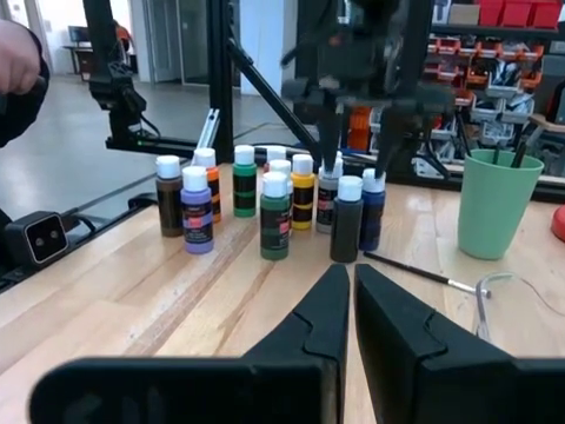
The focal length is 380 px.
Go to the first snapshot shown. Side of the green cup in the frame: right.
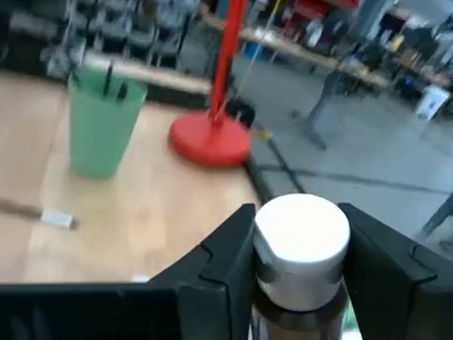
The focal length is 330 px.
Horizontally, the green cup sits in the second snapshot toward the left.
